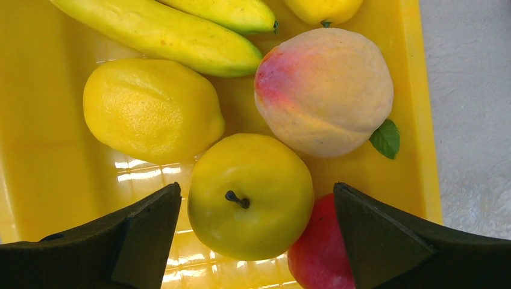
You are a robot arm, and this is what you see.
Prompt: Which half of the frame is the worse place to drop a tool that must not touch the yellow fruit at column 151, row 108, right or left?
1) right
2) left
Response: 2

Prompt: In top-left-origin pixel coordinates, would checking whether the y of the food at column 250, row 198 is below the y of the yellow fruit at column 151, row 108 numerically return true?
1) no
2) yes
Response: 1

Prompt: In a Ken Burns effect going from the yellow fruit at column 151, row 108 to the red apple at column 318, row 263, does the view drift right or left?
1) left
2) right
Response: 2

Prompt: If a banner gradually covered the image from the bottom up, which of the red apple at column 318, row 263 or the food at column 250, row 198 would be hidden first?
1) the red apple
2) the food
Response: 1

